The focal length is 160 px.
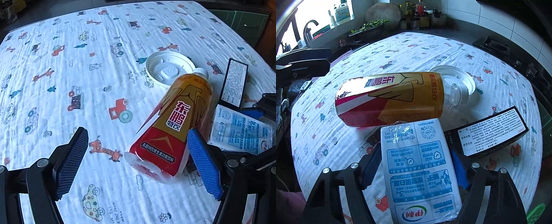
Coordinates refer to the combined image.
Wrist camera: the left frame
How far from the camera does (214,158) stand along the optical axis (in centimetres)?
8.4

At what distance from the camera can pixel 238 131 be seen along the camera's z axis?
7.60 inches

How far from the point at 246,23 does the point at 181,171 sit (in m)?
1.051

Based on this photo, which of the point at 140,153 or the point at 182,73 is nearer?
the point at 140,153

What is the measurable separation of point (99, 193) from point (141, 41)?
12.79 inches

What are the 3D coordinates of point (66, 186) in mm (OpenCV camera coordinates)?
(-39, 43, 79)

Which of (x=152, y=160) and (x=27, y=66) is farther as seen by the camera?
(x=27, y=66)

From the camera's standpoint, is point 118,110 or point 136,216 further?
point 118,110

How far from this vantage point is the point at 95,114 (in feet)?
0.841

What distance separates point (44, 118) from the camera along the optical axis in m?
0.249

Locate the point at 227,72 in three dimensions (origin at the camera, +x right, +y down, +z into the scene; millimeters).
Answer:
(177, -73, 283)

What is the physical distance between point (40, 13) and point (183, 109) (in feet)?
2.341

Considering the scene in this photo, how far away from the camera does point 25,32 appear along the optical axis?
415mm

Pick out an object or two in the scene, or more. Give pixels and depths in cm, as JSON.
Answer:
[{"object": "white plastic lid", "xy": [168, 71], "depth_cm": 29.9}, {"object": "black box", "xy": [234, 83], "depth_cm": 26.8}]

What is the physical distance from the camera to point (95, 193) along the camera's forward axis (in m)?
0.192

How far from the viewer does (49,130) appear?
238 mm

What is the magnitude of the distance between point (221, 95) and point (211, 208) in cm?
18.1

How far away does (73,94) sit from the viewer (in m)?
0.277
